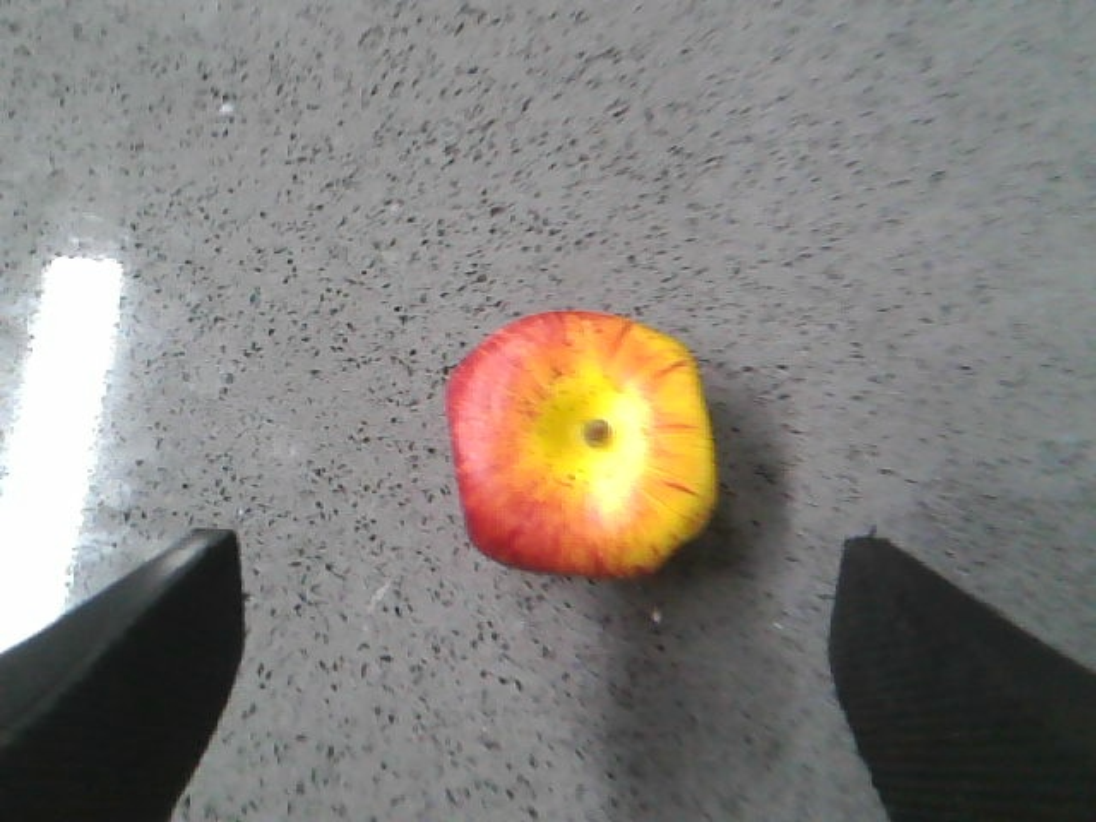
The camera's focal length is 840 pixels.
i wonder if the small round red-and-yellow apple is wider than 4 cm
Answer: yes
